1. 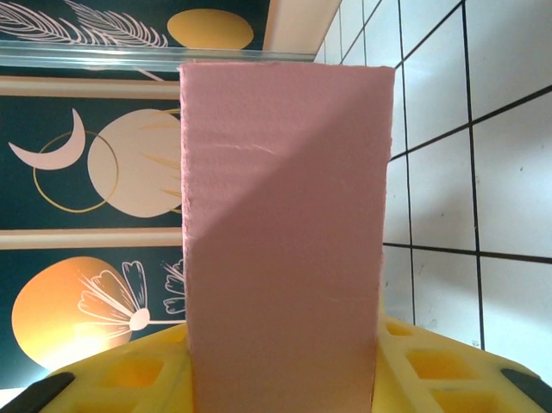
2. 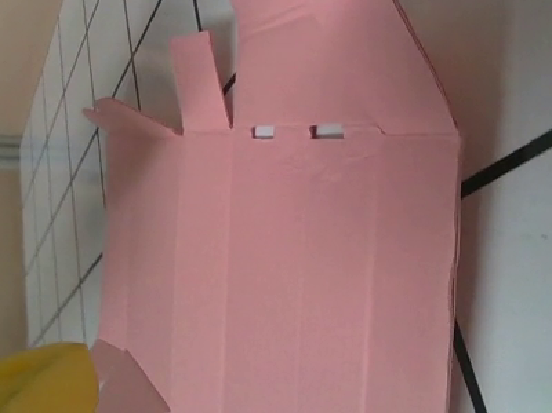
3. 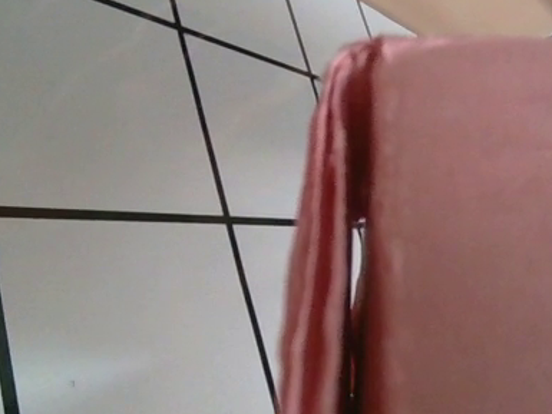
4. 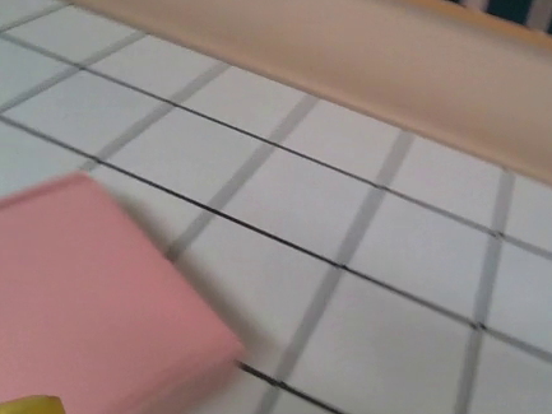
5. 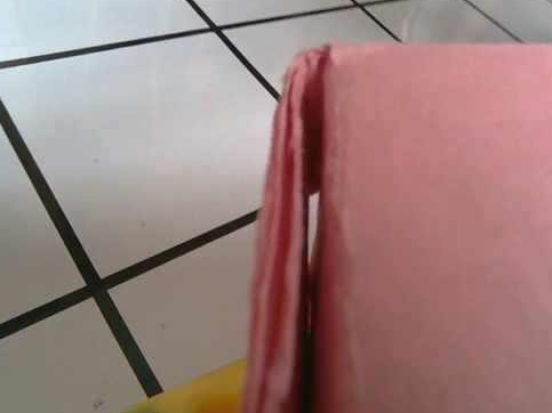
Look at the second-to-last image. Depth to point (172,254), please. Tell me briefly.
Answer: From where the picture was taken, point (172,254) is about 331 mm away.
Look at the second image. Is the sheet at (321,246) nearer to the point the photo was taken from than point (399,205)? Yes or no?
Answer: No
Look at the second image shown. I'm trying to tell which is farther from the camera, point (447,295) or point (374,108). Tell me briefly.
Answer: Between point (447,295) and point (374,108), the one lying at greater depth is point (374,108).
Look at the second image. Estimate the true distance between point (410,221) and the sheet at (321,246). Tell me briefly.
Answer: The estimated distance from the sheet at (321,246) to point (410,221) is 46 mm.
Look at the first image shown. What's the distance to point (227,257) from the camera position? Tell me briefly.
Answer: Point (227,257) sits 70 mm from the camera.
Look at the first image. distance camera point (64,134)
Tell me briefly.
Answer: Point (64,134) has a depth from the camera of 777 mm.
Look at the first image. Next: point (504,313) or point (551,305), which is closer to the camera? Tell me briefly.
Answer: The nearer to the camera, of point (504,313) and point (551,305), is point (551,305).
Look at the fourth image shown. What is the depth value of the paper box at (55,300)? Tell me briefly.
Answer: Looking through the camera, the paper box at (55,300) is about 253 mm away.
